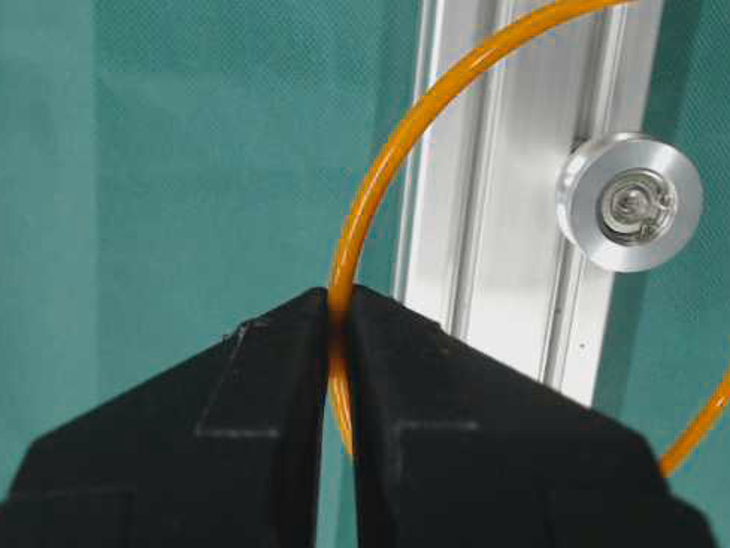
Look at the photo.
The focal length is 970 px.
**Question:** Work out how far the spot at <199, 385> is from the camera's viewpoint. Roughly is fine.
**Answer:** 10 centimeters

**Question:** How far does the camera sit from the spot at <200, 90>? Roughly is fine.
**Answer:** 28 centimeters

**Question:** What is the distance between the camera and the spot at <163, 520>? Roughly is fine.
**Answer:** 7 centimeters

**Question:** Report the depth value at the spot at <721, 139>. Roughly is fine.
**Answer:** 30 centimeters

**Question:** Determine whether the spot at <684, 477> is positioned farther from the camera than the spot at <493, 308>.
**Answer:** Yes

**Question:** how far away is the spot at <493, 308> from the spot at <721, 139>
Roughly is fine.
**Answer:** 9 centimeters

**Question:** Checking: how far is the spot at <666, 436> from my camera right now? Roughly is fine.
**Answer:** 33 centimeters

